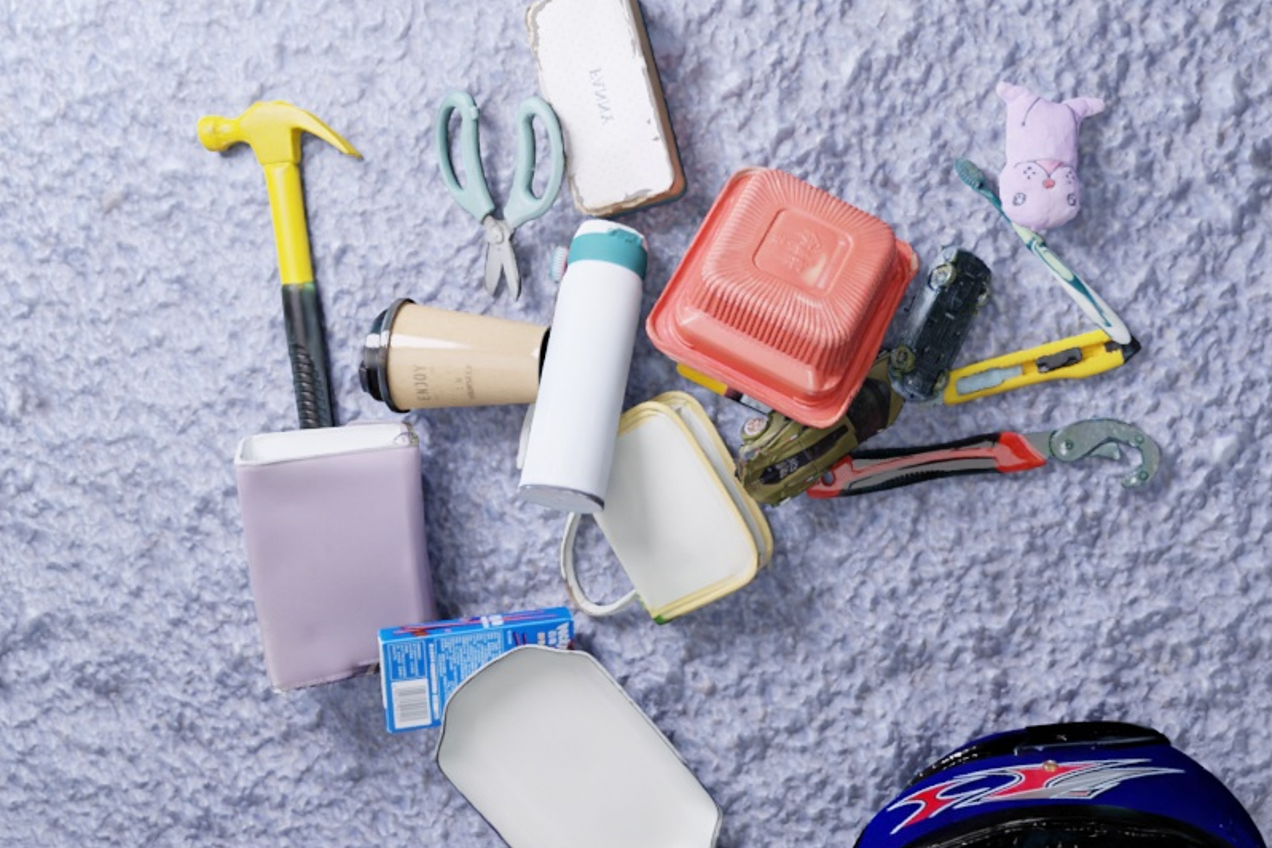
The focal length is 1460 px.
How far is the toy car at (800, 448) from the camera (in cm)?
112.6
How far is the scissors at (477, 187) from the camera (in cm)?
116.0
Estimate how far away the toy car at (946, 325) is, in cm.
111.4
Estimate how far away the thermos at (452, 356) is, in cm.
115.8
